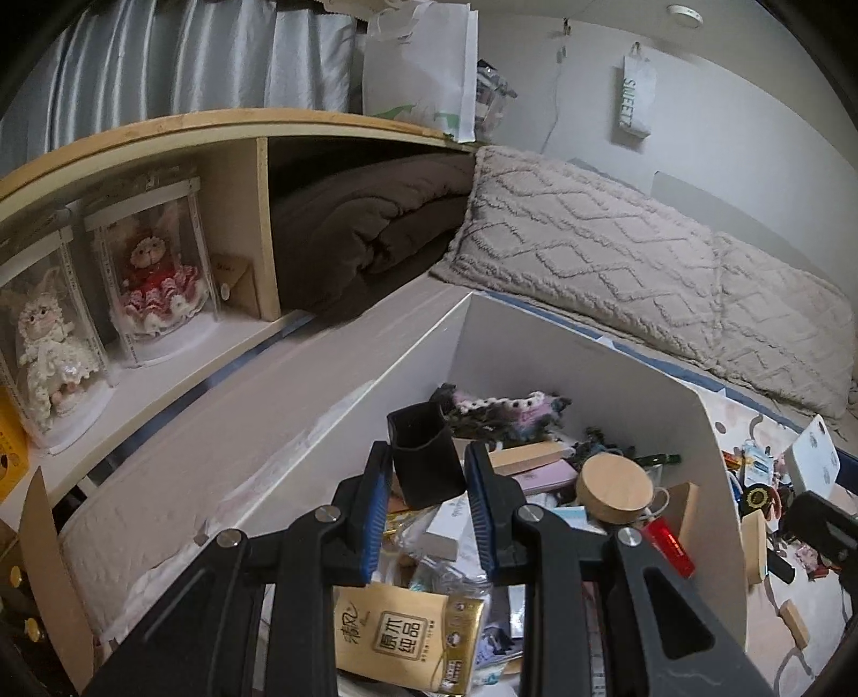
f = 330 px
If the round wooden lid were pushed to the right in the image, would it end up nearer the photo's centre?
Answer: no
After rotating the image 180 degrees, does the round wooden lid appear to the left of the gold tissue pack?
Answer: yes
With scissors working up from the picture's bottom, which of the round wooden lid or the gold tissue pack do they reach first?
Answer: the gold tissue pack
Scrolling through this picture from its upper end, which of the gold tissue pack or the round wooden lid do you come across first?
Answer: the round wooden lid
